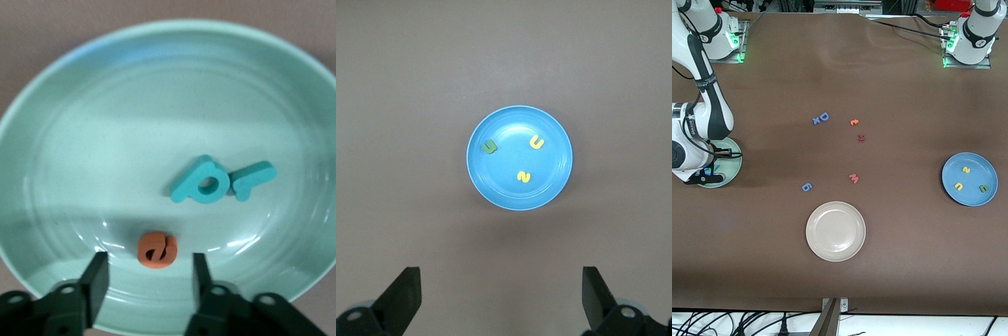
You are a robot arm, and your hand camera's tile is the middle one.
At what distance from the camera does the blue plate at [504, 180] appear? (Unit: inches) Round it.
21 inches

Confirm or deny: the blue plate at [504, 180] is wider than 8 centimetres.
Yes

